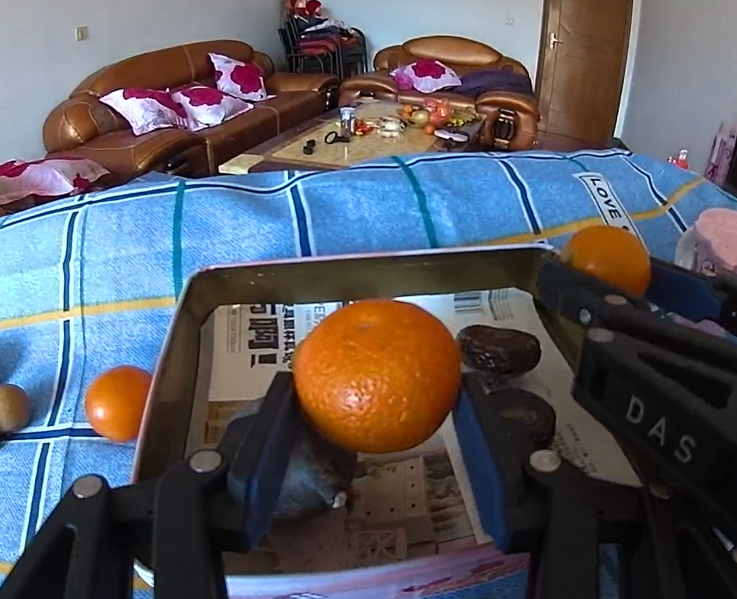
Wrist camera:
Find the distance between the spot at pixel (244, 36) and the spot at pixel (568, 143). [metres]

Close to 3.22 m.

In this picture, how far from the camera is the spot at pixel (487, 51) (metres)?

3.03 m, roughly.

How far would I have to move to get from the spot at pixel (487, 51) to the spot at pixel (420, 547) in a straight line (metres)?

I get 3.81 m.

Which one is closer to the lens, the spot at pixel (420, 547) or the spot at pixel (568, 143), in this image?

That would be the spot at pixel (420, 547).

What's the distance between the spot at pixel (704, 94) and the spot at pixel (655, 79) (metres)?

0.89 m

